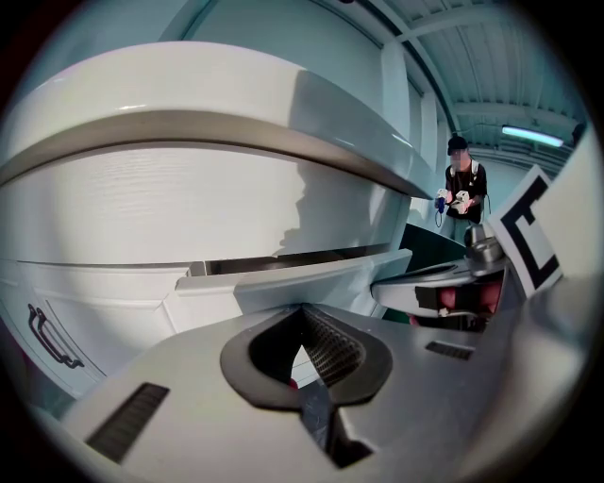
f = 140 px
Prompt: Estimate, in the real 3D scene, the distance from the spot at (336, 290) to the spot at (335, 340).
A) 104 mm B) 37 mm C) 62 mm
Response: C

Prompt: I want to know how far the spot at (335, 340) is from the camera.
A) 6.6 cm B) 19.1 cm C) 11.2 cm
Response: A

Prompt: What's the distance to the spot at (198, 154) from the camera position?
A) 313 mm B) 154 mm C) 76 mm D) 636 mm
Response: C

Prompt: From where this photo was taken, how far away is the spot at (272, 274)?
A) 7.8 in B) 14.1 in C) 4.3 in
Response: C

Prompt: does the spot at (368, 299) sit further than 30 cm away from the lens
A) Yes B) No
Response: B

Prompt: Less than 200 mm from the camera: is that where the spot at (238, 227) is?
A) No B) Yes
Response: B

